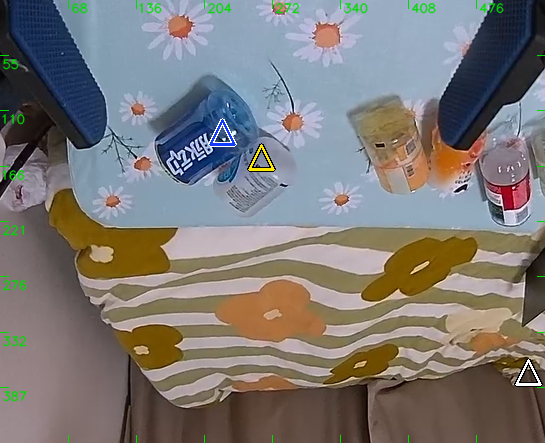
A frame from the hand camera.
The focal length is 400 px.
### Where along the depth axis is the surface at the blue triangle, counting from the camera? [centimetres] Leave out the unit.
34.7

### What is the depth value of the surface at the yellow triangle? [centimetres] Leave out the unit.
38.8

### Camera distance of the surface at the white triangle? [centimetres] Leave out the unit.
153.6

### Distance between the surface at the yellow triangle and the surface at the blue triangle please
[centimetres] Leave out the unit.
5.6

